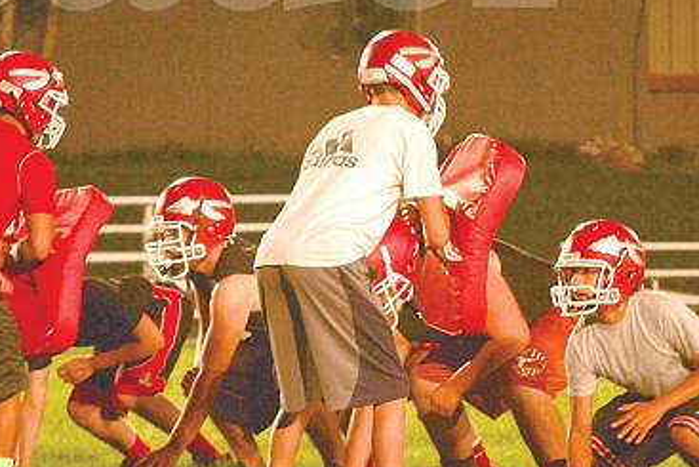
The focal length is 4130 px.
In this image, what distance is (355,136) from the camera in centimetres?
1595

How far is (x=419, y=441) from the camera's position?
22808 mm

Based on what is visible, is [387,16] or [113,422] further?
[387,16]

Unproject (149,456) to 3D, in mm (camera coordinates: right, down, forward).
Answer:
(-867, 966, 17914)

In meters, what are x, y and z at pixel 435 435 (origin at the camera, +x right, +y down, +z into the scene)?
(0.38, 0.90, 18.43)

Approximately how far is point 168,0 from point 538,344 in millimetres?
38348

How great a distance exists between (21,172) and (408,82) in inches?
67.0

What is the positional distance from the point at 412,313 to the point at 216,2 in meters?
35.9

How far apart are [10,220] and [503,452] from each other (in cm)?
508

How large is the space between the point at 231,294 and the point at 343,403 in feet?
7.55

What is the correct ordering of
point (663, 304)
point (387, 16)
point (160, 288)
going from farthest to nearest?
point (387, 16)
point (160, 288)
point (663, 304)

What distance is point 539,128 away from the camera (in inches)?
2245

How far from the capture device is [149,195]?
50870 millimetres

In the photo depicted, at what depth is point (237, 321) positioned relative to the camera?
18.0 m

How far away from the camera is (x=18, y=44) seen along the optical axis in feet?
186

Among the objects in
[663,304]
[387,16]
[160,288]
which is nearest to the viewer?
[663,304]

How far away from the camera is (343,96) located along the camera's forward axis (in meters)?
57.1

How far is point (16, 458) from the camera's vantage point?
65.3 ft

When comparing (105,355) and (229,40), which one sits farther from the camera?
(229,40)

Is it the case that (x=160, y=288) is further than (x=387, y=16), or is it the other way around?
(x=387, y=16)

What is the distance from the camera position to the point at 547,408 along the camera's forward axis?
18007mm

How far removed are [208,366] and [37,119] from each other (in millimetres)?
1380

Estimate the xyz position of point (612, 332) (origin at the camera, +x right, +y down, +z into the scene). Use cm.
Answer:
(108, 41, 1701)
